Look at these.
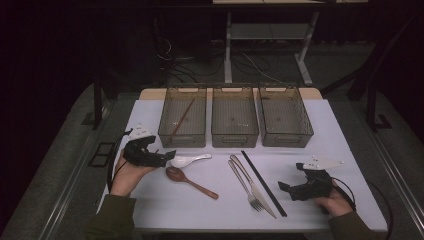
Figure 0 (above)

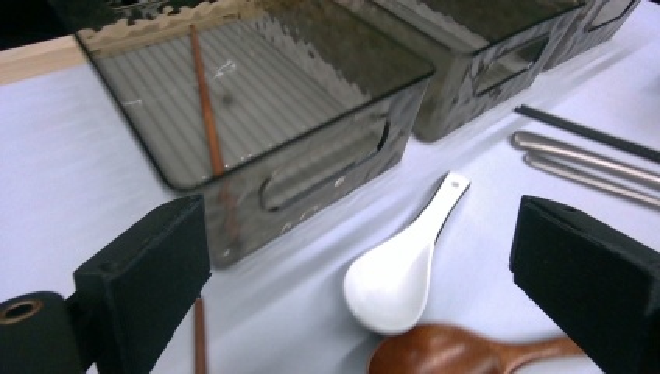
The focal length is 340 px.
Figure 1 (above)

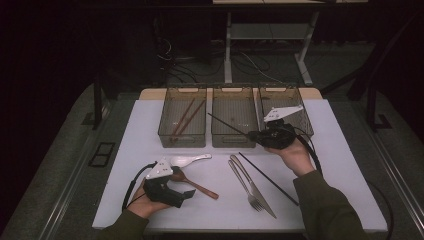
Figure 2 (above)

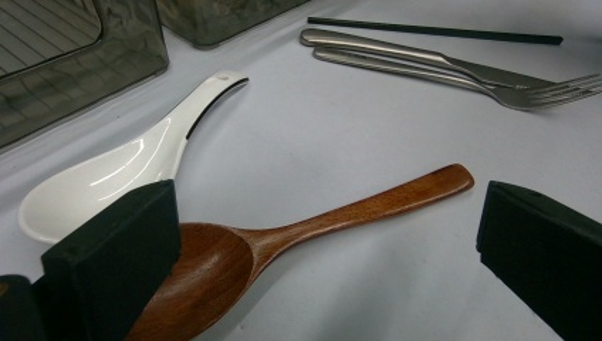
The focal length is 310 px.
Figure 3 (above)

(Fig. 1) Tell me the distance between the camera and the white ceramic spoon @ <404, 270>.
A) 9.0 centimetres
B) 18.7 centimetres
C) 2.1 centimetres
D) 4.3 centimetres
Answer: B
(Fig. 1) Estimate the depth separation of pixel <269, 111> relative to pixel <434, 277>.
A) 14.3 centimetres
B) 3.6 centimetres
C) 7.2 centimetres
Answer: C
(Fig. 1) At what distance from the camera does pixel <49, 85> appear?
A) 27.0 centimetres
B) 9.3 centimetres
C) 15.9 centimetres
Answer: A
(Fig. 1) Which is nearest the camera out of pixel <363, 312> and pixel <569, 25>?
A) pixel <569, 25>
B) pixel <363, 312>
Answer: B
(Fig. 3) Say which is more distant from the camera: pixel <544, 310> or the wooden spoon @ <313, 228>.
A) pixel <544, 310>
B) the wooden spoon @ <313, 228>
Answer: B
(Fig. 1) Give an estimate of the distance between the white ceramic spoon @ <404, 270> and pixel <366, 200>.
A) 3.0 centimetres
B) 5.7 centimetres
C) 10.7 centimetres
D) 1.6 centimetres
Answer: B
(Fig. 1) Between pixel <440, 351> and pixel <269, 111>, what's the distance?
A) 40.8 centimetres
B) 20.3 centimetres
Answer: B
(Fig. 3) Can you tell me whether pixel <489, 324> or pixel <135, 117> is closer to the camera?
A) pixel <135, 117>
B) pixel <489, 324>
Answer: B
